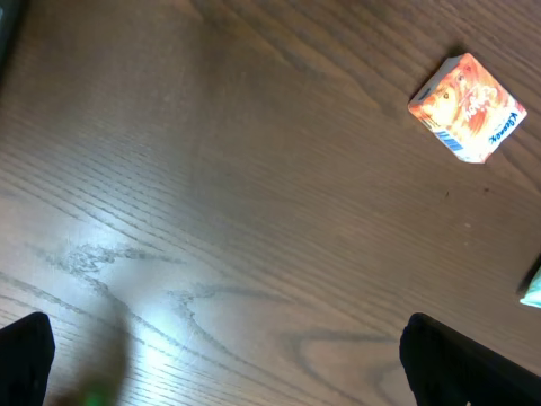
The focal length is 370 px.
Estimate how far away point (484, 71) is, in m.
0.275
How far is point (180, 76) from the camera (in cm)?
27.7
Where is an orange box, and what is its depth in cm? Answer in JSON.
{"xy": [462, 105], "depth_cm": 27.8}
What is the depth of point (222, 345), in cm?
33.3
